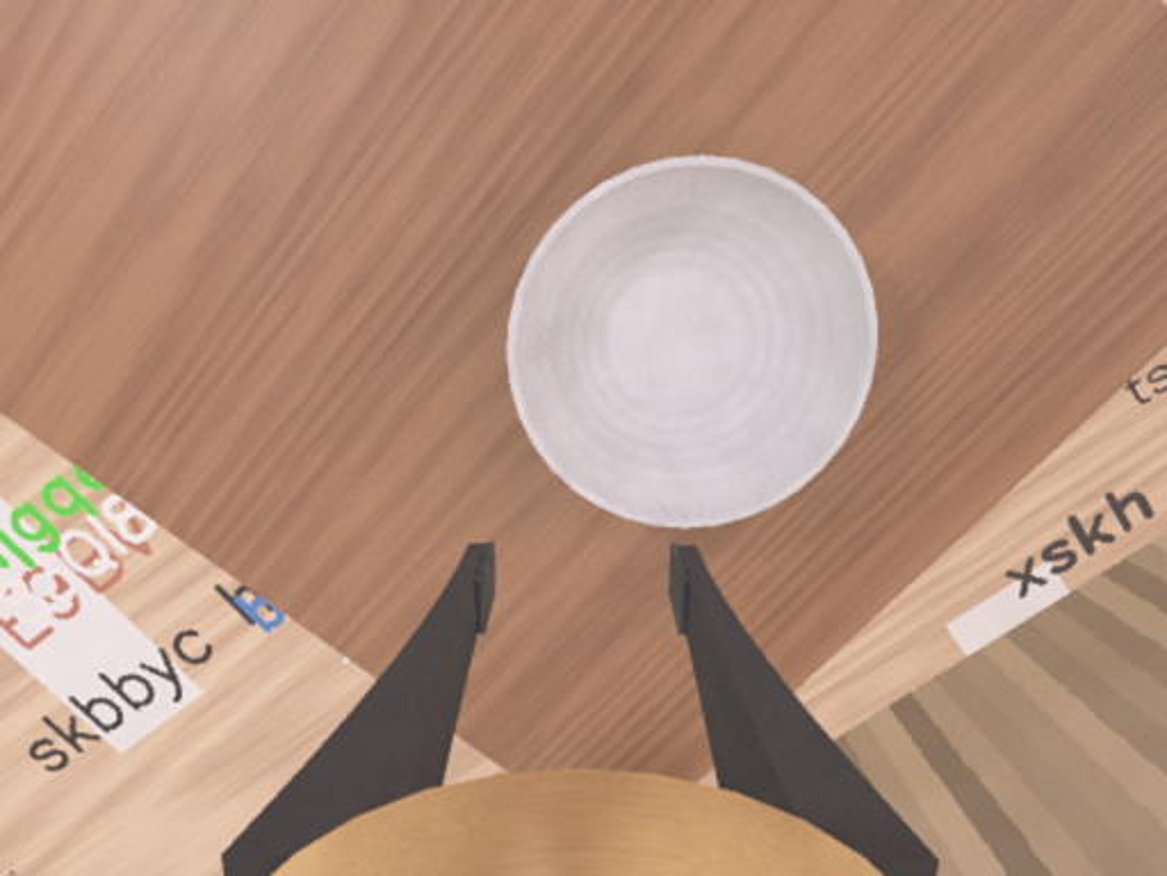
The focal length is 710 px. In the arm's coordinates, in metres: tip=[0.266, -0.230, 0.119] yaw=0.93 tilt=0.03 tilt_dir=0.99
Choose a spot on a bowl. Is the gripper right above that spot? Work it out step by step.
Bowl: pixel (691, 341)
Going straight down, the gripper lands at: (573, 419)
Offset right in the picture ≈ 0.050 m
Offset up in the picture ≈ 0.031 m
Picture right, in the arm's axes = (cos(yaw), sin(yaw)) = (cos(0.93), sin(0.93)) = (0.598, 0.802)
Picture up, in the arm's axes = (-sin(yaw), cos(yaw)) = (-0.802, 0.598)
Move = offset right * picture right + offset up * picture up = 0.050 * (0.598, 0.802) + 0.031 * (-0.802, 0.598) = (0.005, 0.059) m
New position = tip + move = (0.266, -0.230) + (0.005, 0.059) = (0.271, -0.171) m
Length of the move = sqrt(0.005^2 + 0.059^2) = 0.059 m
Lined up (within 0.02 m)? 0.059 >= 0.02, so no
